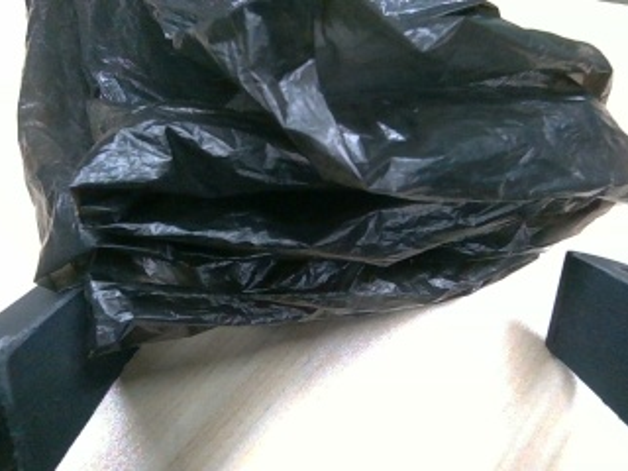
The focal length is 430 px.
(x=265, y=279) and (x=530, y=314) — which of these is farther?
(x=530, y=314)

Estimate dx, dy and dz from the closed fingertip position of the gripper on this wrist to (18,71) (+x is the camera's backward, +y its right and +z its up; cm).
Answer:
(-1.9, -10.2, 6.0)

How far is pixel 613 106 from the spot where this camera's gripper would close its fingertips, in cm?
9.6

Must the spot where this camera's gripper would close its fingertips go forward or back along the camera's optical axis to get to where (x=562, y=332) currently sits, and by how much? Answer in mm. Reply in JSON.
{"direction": "back", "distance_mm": 28}

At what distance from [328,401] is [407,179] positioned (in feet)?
0.190

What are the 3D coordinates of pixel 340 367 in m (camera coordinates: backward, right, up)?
(-0.099, 0.006, -0.031)

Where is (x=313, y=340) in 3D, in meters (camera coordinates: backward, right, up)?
(-0.102, 0.000, -0.025)

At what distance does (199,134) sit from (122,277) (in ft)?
0.082

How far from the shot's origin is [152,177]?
65mm

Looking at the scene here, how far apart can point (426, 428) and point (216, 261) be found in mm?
59

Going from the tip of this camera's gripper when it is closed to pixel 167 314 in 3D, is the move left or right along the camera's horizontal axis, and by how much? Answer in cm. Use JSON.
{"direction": "left", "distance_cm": 3.4}

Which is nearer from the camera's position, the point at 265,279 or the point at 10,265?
the point at 265,279

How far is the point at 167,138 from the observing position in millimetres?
64

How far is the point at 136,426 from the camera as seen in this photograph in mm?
92

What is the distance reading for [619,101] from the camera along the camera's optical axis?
0.130 m

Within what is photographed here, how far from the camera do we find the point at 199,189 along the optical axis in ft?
0.222

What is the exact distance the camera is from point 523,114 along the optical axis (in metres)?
0.068

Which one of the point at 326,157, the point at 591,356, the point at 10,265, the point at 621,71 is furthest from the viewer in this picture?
the point at 621,71

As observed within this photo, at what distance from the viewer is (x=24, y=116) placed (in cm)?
7.9

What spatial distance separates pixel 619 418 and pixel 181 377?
0.088 m

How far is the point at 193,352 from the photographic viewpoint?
0.100 meters

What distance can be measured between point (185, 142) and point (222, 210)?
13 millimetres

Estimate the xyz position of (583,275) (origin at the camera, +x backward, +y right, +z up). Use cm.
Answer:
(-8.0, 5.0, -0.7)

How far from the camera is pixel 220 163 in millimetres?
66

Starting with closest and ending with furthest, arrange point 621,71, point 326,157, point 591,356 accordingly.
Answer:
point 326,157 → point 591,356 → point 621,71

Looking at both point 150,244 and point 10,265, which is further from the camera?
point 10,265

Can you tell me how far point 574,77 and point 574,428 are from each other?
0.074 m
